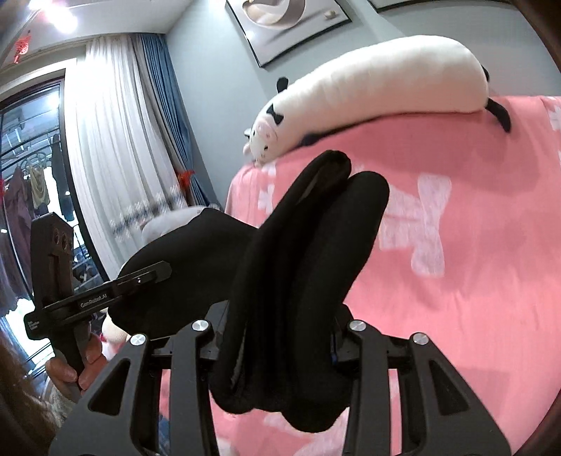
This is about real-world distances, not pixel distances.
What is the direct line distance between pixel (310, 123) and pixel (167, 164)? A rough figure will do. 90 cm
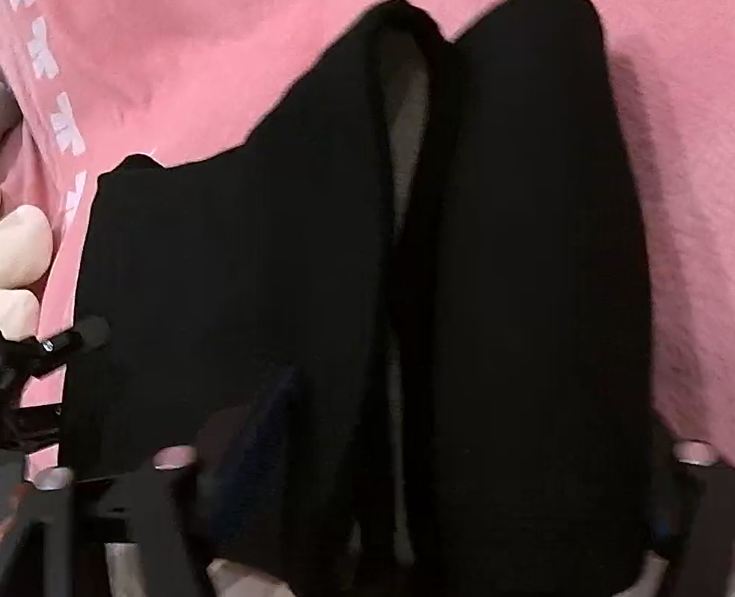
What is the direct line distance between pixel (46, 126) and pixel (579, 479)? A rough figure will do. 94 cm
